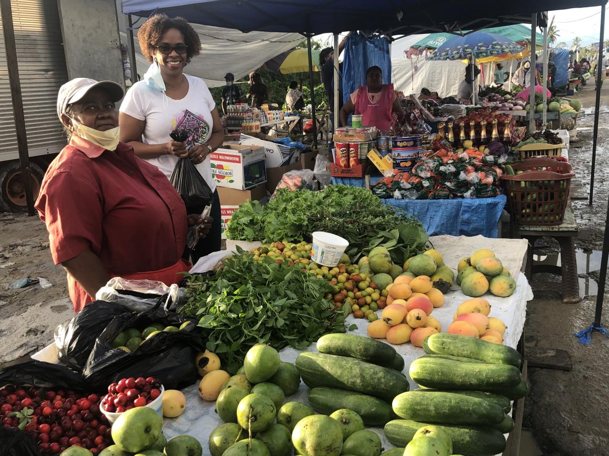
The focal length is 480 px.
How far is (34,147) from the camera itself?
27.6ft

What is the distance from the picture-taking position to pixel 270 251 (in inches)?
120

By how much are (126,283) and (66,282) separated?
3968 mm

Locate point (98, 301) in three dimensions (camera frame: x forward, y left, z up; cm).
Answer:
(200, 86, -31)

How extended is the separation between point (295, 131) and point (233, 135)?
8.55 meters

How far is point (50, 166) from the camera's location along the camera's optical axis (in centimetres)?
221

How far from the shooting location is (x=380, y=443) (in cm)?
146

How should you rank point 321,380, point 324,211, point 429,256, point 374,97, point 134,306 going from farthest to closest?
point 374,97, point 324,211, point 429,256, point 134,306, point 321,380

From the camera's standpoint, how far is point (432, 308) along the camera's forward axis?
2.46 m

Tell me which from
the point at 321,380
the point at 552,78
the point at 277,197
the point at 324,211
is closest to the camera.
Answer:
the point at 321,380

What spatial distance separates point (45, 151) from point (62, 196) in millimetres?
7458

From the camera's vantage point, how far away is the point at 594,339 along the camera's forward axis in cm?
398

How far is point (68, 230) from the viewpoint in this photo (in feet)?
6.98

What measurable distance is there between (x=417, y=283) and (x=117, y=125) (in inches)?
69.2

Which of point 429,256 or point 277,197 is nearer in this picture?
point 429,256

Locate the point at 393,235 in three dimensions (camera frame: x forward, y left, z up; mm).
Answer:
(3199, -595, -50)

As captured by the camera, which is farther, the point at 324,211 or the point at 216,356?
the point at 324,211

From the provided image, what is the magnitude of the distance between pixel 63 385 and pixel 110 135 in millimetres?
1234

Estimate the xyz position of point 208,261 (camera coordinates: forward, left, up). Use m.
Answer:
(2.62, 0.52, -0.18)

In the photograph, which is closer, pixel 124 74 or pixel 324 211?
pixel 324 211

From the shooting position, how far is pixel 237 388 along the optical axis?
5.38 ft

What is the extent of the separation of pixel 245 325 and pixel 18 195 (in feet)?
26.6

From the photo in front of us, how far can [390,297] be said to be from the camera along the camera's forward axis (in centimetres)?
258
